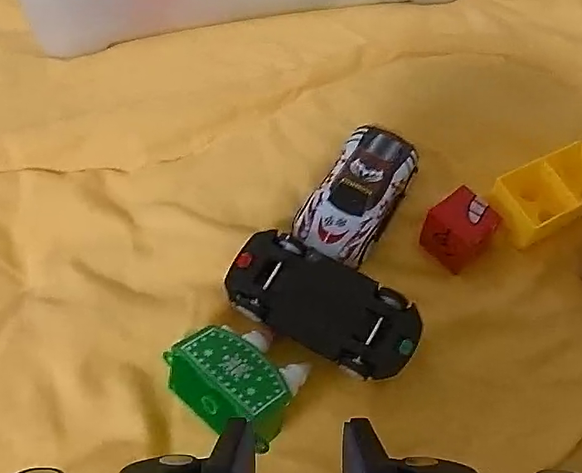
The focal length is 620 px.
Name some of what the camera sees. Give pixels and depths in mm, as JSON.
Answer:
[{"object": "black car", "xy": [323, 306], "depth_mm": 195}, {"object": "green toy", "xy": [228, 381], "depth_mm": 174}, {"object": "yellow brick", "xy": [555, 194], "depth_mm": 221}, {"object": "red cube", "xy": [460, 227], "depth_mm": 212}, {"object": "white car", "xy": [356, 194], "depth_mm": 223}]

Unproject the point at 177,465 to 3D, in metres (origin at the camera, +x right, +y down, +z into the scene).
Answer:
(-0.020, 0.040, 0.104)

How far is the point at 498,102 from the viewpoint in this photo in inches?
10.47

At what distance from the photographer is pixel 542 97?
0.269 m

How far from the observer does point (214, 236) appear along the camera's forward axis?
22.4cm

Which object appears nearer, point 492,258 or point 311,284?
point 311,284

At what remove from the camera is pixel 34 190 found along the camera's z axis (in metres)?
0.234

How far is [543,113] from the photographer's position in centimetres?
26.3

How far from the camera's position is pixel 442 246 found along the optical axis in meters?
0.219

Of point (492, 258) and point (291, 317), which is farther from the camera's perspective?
point (492, 258)

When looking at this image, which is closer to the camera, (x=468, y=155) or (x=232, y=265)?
(x=232, y=265)

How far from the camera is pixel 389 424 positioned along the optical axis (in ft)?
0.612

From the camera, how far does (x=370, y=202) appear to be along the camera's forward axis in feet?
0.729

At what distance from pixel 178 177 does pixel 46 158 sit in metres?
0.058

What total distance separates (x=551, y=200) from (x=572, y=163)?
0.071 feet

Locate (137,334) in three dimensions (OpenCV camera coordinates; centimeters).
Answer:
(-5.2, 3.2, 20.1)

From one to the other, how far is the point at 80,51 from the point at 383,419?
231mm

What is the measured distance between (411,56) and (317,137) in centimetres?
7.2
